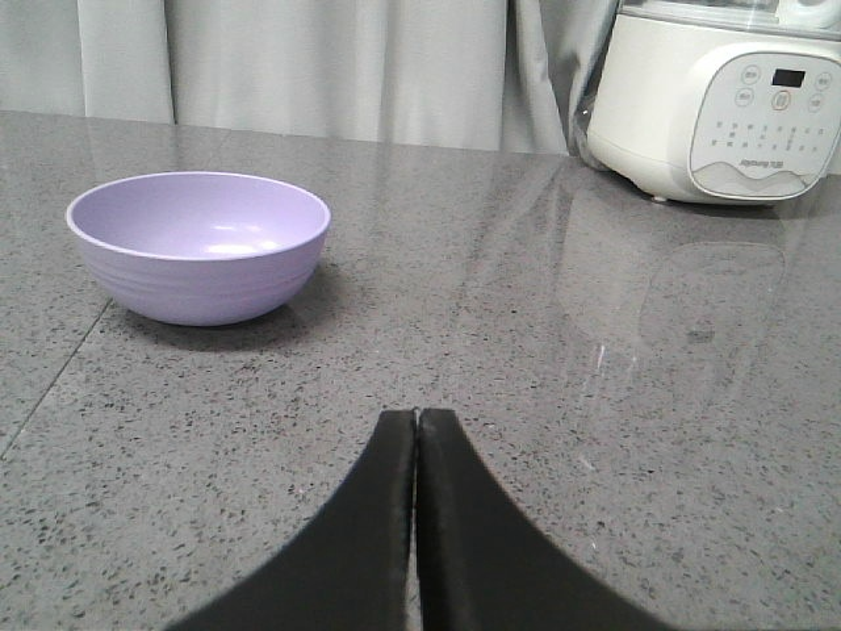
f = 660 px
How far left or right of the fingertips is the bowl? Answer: About 11.1 cm to the left, I think.
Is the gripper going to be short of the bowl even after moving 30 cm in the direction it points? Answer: no
